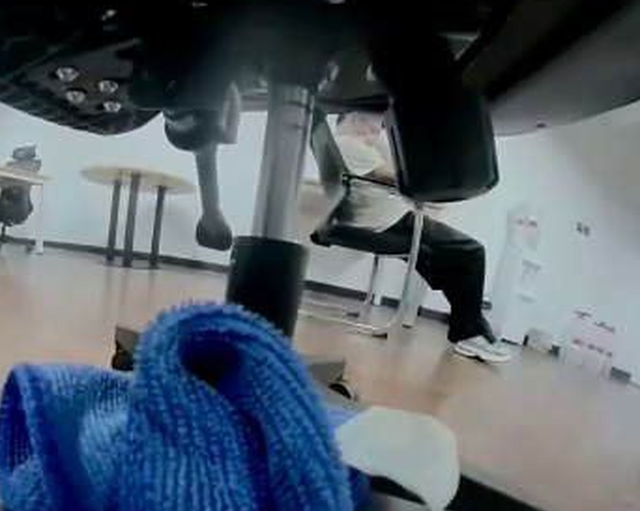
**Question:** please estimate depth for the seated person at (448, 259)
Report lengths in cm. Number only.
**Answer:** 137.8

**Question:** Do you think the point at (461, 369) or the point at (287, 197) is closer to the camera?
**Answer:** point at (287, 197)

**Question:** So which is further, the point at (218, 75) or the point at (373, 182)?
**Answer:** point at (373, 182)

**Question:** What is the distance between the camera and the point at (283, 296), in cm? Number only.
**Answer:** 16.5

**Question:** Depth of the point at (431, 360) from the viewer, in cm? Number only.
**Answer:** 108.3

**Question:** Please tell me the depth of the point at (146, 87) as seen from the camera. Report lengths in cm. Number only.
**Answer:** 14.6

